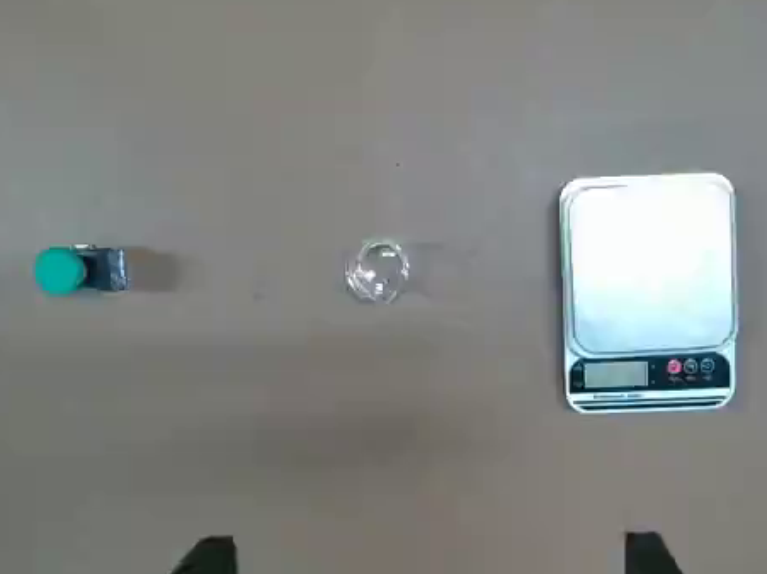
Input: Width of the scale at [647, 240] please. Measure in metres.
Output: 0.142 m
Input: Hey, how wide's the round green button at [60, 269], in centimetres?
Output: 4.1 cm
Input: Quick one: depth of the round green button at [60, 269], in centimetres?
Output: 51.5 cm
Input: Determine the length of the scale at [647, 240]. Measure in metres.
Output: 0.199 m
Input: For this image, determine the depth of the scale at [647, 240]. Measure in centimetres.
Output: 54.2 cm
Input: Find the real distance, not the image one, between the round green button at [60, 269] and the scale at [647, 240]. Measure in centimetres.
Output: 47.0 cm
